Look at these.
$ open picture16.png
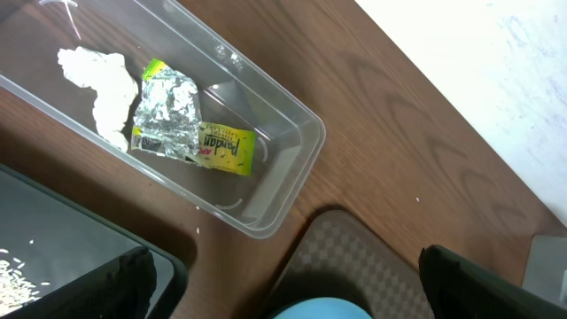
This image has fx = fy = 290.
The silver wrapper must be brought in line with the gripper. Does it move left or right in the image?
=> right
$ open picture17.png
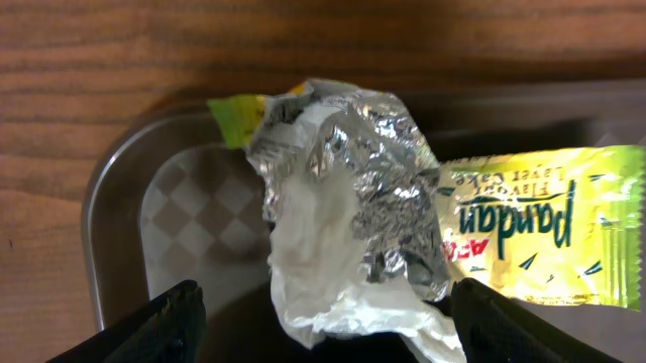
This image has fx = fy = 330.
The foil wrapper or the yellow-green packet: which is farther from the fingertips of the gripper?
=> yellow-green packet
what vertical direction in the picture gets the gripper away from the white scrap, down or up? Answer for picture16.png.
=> down
